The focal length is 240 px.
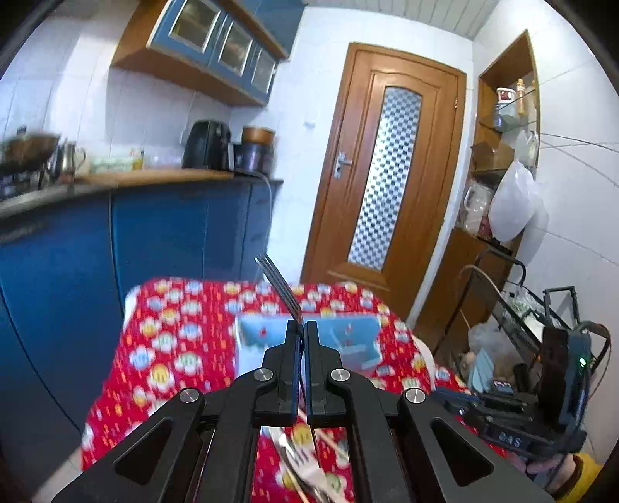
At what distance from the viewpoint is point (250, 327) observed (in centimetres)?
27.4

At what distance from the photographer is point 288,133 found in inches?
57.93

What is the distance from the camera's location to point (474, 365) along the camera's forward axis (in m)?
0.437

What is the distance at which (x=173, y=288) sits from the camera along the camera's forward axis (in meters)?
0.462

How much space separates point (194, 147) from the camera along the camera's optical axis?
105.7 cm

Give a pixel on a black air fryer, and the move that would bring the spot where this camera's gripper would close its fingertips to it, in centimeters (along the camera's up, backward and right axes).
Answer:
(207, 145), offset (64.1, -90.4, -49.0)

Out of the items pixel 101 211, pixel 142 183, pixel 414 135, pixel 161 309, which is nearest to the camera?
pixel 161 309

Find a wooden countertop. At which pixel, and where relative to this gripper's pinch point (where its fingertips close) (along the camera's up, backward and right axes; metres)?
(163, 177), offset (0.300, -0.470, -0.428)

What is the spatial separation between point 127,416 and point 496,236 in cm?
101.2

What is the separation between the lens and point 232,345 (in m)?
0.360

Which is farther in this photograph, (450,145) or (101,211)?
(450,145)

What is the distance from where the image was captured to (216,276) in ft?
3.830

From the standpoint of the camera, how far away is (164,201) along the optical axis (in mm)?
670

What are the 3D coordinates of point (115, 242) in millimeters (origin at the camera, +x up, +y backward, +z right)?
(65, -516, -532)

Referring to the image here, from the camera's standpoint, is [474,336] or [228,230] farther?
[228,230]

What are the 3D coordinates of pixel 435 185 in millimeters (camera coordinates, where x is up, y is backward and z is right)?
(518, -1336, 855)

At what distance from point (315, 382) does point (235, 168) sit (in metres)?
1.478

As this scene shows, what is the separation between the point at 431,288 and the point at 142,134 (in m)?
1.935

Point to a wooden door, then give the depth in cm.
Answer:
(383, 174), 141.9 cm

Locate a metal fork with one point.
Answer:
(279,284)

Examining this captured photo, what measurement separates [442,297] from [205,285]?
4.228 feet
